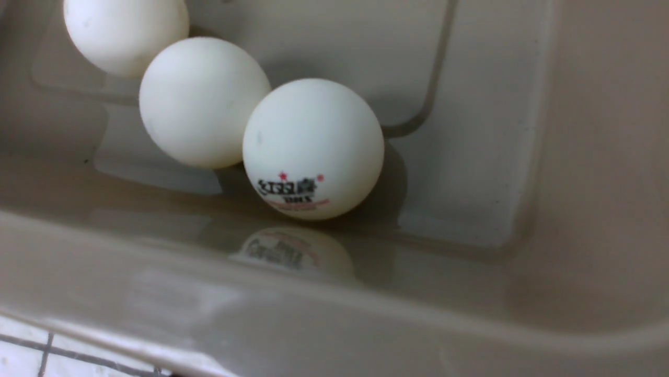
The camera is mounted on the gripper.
Prompt: To pick up the table tennis ball at x=312, y=136, how wide is it across?
Response: About 0.037m across.

Prompt: For this image, determine the depth of the table tennis ball at x=312, y=136.
Response: About 0.116m.

